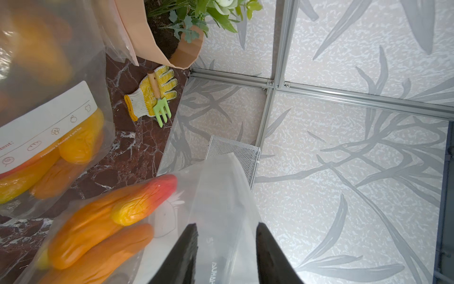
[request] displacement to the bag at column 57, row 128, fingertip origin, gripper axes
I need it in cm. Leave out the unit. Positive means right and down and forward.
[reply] (-23.7, -0.2, 14.5)
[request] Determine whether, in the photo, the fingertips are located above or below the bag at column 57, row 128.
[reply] below
